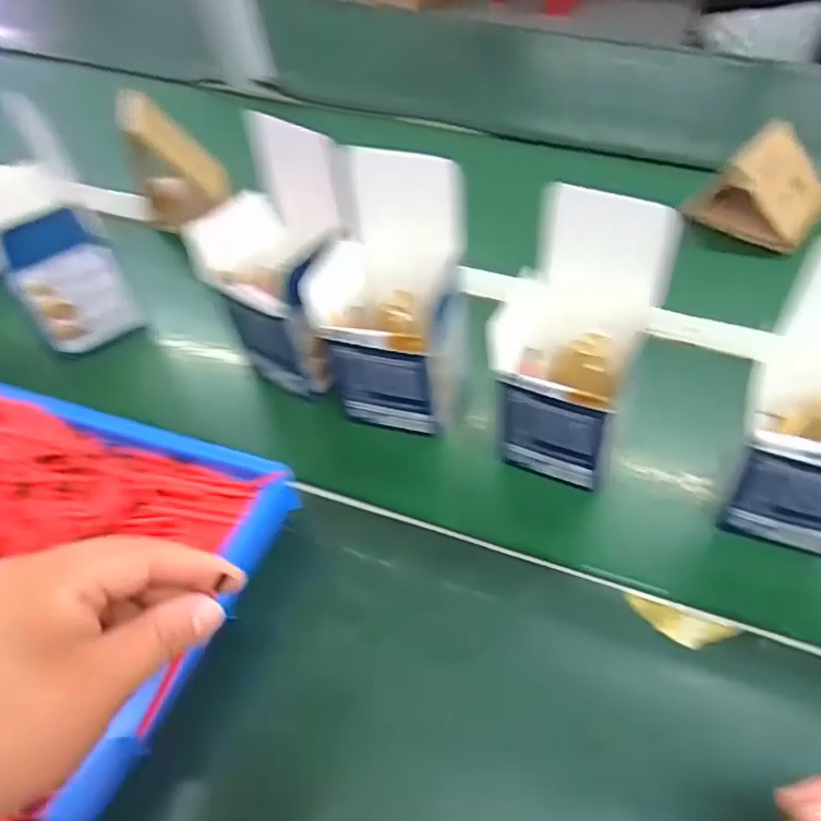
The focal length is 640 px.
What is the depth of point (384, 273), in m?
0.425
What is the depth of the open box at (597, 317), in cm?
44.3
